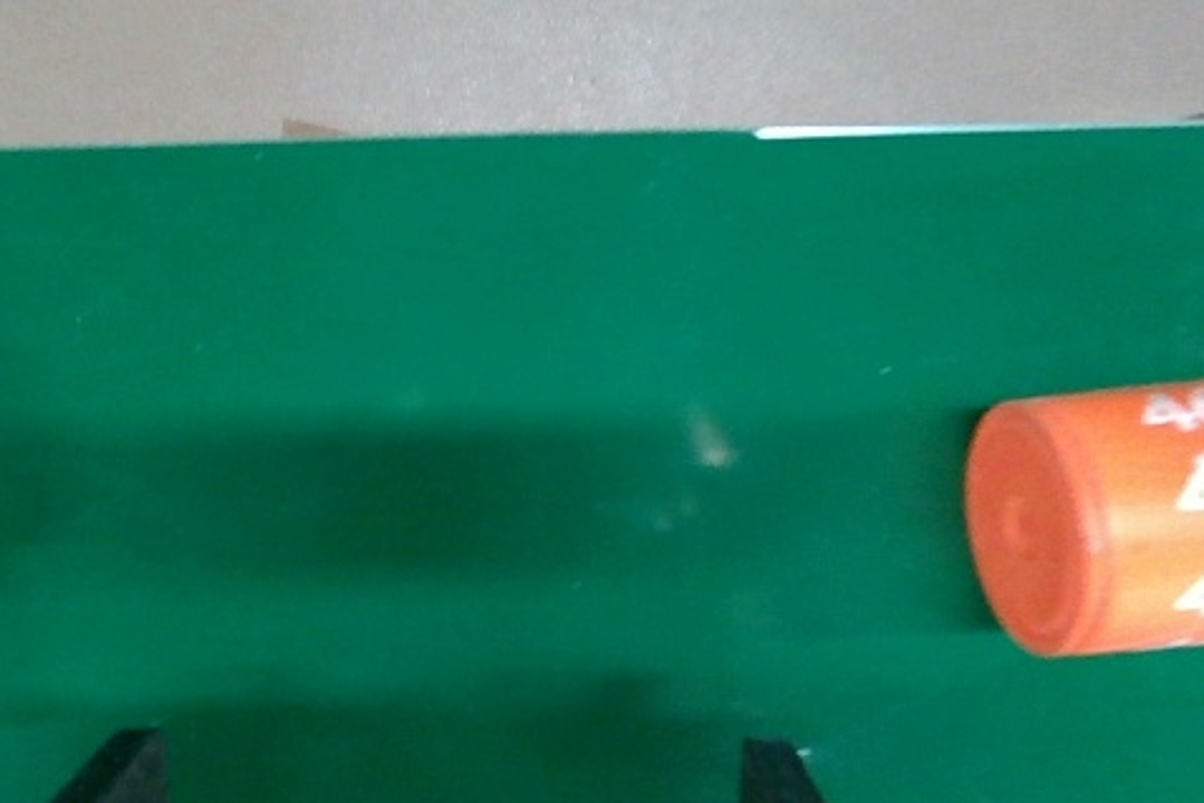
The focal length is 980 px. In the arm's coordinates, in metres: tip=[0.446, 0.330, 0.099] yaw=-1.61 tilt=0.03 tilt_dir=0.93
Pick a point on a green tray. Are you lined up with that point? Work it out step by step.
Green tray: pixel (473, 481)
Spot straight below the gripper: (475, 687)
Offset right in the picture ≈ 0.000 m
Offset up in the picture ≈ 0.043 m
Picture right, in the arm's axes = (cos(yaw), sin(yaw)) = (cos(-1.61), sin(-1.61)) = (-0.039, -0.999)
Picture up, in the arm's axes = (-sin(yaw), cos(yaw)) = (0.999, -0.039)
Move = offset right * picture right + offset up * picture up = 0.000 * (-0.039, -0.999) + 0.043 * (0.999, -0.039) = (0.043, -0.002) m
New position = tip + move = (0.446, 0.330) + (0.043, -0.002) = (0.489, 0.328) m
Distance to move = sqrt(0.043^2 + (-0.002)^2) = 0.043 m
Lined up (within 0.02 m)? 0.043 >= 0.02, so no
